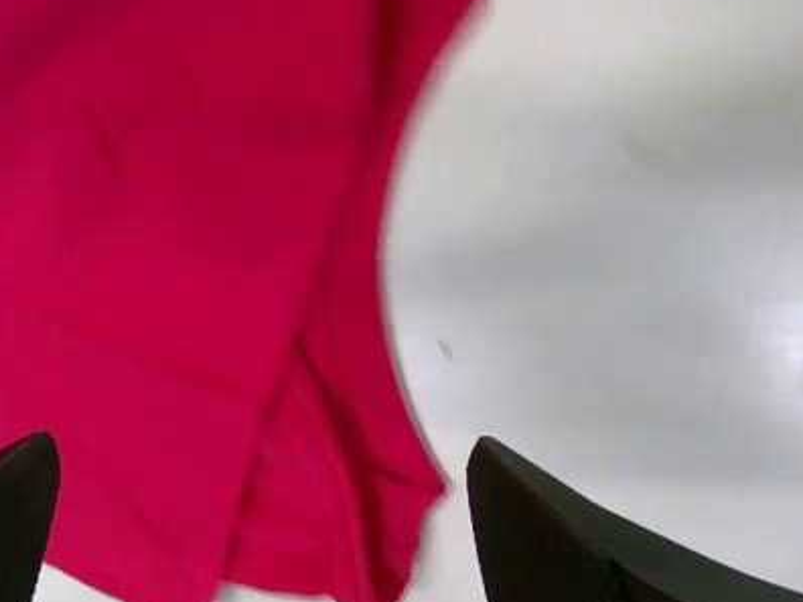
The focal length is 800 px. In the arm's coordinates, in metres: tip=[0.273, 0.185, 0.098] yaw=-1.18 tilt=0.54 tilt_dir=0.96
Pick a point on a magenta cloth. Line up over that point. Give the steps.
Magenta cloth: pixel (5, 155)
Going straight down, the gripper lands at: (367, 298)
Gap right in the picture ~ -0.108 m
Gap up in the picture ~ 0.035 m
Picture right, in the arm's axes = (cos(yaw), sin(yaw)) = (cos(-1.18), sin(-1.18)) = (0.381, -0.925)
Picture up, in the arm's axes = (-sin(yaw), cos(yaw)) = (0.925, 0.381)
Move = gap right * picture right + gap up * picture up = -0.108 * (0.381, -0.925) + 0.035 * (0.925, 0.381) = (-0.009, 0.113) m
Goal = tip + move = (0.273, 0.185) + (-0.009, 0.113) = (0.264, 0.298) m
Distance to move = sqrt((-0.009)**2 + 0.113**2) = 0.113 m
Lined up already (within 0.02 m)? 0.113 >= 0.02, so no
